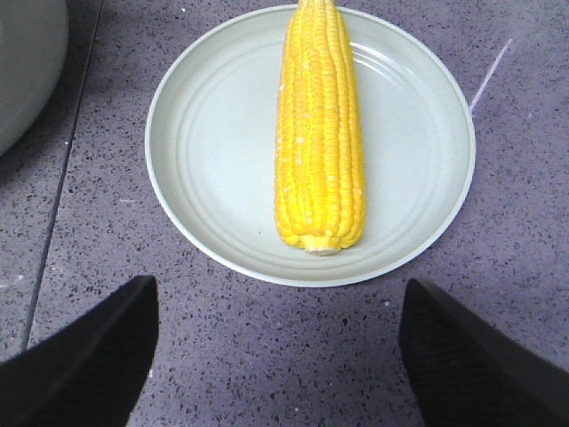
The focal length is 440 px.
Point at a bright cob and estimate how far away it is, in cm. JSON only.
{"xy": [318, 165], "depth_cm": 22.9}
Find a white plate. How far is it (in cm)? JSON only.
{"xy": [210, 124], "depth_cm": 28.6}
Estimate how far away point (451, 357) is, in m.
0.094
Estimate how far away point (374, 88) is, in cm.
29.9
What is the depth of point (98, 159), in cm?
28.3
